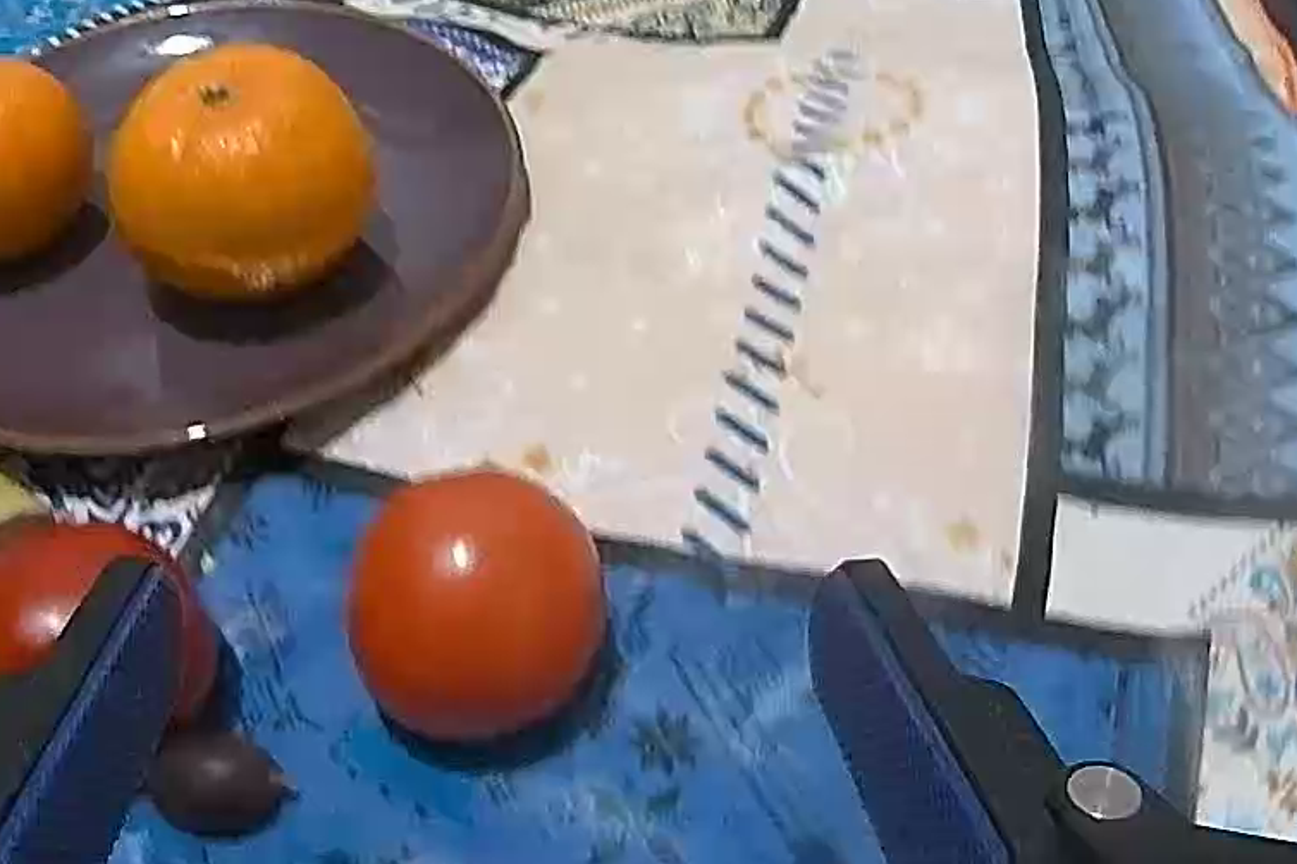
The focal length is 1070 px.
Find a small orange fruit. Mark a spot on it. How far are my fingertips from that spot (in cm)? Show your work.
Where the fingertips would meet: at (498, 612), depth: about 12.9 cm
Small orange fruit: at (239, 164), depth: about 24.4 cm
Ahead = object depth - fingertip depth = 24.4 - 12.9 = 11.5 cm
Right of the fingertips: about -6.0 cm
Down from the fingertips: about -7.3 cm
Straight-line distance = sqrt(ahead^2 + right^2 + down^2) = sqrt(11.5^2 + (-6.0)^2 + (-7.3)^2) = 14.9 cm
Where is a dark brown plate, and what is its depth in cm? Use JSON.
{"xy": [57, 350], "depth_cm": 26.6}
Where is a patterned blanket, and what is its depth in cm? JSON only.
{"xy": [946, 241], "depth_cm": 24.6}
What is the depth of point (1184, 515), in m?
0.191
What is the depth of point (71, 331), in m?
0.272
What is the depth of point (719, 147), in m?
0.292
